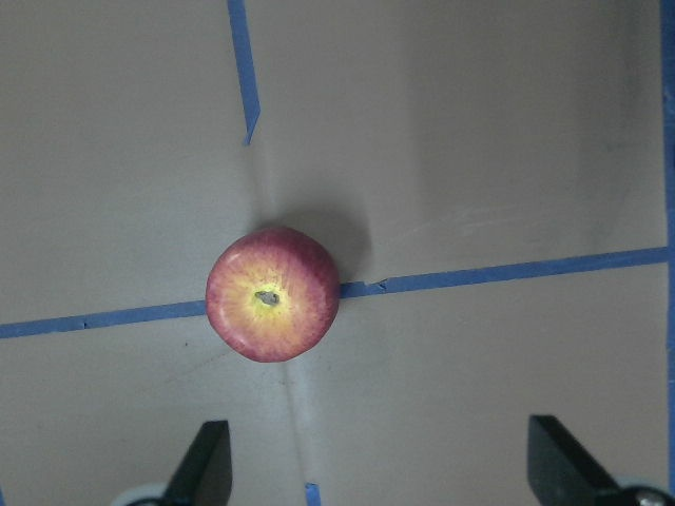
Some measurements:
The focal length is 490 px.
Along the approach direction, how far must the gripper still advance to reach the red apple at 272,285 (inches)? 3.9 inches
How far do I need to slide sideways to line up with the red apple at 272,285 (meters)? left: 0.047 meters
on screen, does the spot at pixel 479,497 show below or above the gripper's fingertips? below
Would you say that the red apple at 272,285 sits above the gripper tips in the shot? yes
